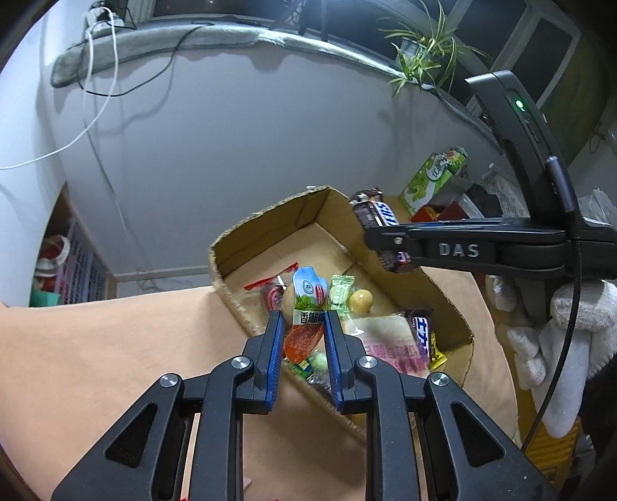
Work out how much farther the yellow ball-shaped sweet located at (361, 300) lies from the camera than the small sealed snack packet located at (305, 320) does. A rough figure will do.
138 mm
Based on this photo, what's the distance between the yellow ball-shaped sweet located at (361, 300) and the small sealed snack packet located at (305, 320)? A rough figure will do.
152 mm
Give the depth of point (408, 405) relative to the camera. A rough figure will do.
64 mm
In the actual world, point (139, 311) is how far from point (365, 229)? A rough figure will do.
221 mm
